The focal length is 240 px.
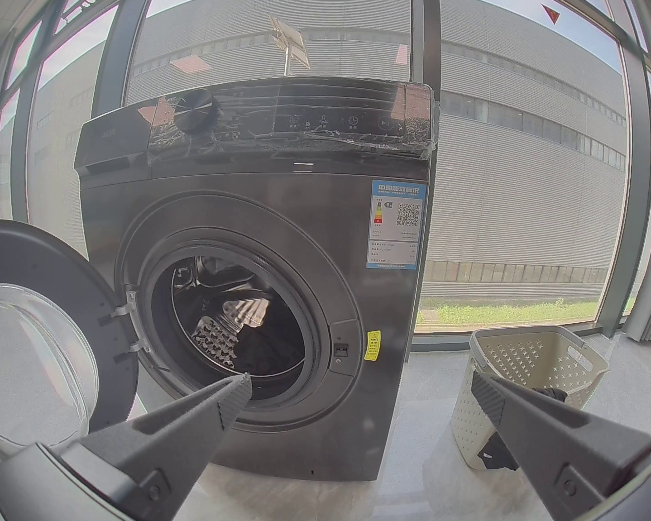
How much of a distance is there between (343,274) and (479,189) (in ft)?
2.706

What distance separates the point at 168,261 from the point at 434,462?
81.0 cm

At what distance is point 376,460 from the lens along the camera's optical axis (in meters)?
0.429

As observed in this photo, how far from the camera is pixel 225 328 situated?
527 millimetres

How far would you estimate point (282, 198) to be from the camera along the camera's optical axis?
28.3 cm

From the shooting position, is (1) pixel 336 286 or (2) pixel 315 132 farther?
(1) pixel 336 286

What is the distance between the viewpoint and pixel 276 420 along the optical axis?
0.409 m

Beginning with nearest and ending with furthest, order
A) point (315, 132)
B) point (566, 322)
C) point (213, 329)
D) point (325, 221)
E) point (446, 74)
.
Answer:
point (315, 132) → point (325, 221) → point (213, 329) → point (446, 74) → point (566, 322)

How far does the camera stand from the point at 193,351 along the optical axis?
0.461 meters

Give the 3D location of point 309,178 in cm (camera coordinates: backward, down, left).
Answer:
(-27.2, -9.7, 2.0)

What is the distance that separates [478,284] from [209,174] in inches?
42.86

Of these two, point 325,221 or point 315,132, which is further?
point 325,221

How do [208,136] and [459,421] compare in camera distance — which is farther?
[459,421]

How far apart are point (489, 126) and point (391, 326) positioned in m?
0.922

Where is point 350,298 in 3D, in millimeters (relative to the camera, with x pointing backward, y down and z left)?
(-316, 52, -33)

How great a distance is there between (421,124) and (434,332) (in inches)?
39.95

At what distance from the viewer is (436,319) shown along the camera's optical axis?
3.267 feet

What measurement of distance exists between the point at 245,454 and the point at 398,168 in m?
0.669

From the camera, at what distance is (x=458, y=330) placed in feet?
3.300

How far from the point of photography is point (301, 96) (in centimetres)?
24.5

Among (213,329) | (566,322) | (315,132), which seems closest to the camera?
(315,132)

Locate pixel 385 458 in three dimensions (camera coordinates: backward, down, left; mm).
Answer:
(-536, 572, -156)

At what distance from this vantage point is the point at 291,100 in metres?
0.247
